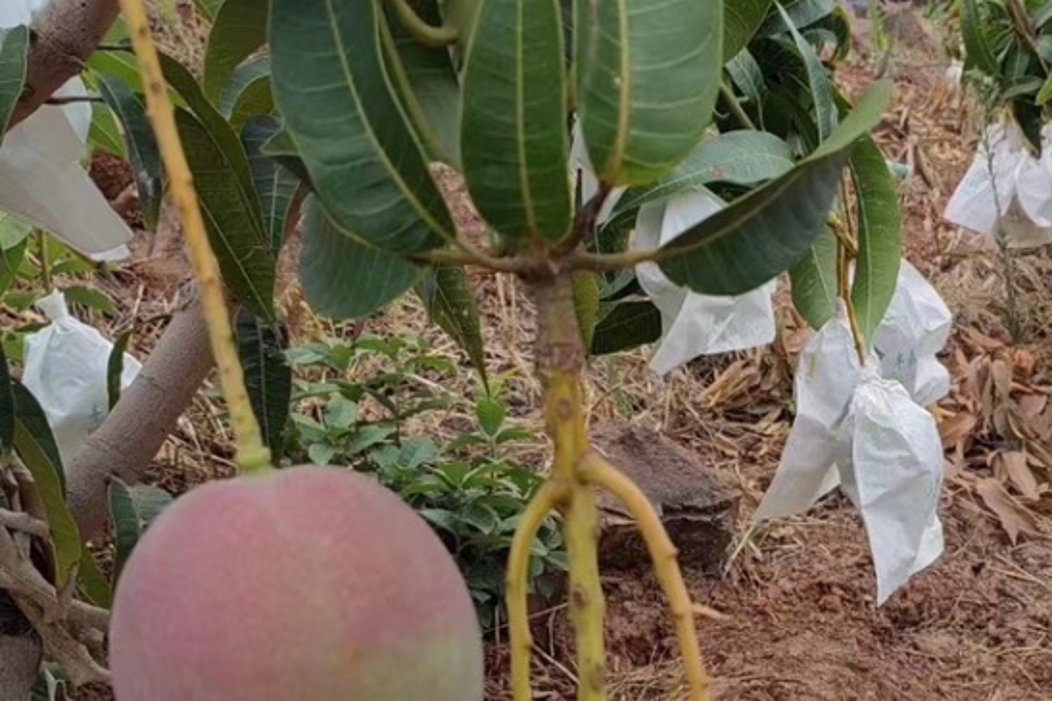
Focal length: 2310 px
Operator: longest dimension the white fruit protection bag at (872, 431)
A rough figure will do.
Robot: 0.3 m.
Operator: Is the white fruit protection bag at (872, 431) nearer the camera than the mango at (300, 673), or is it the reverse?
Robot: The mango sits closer.
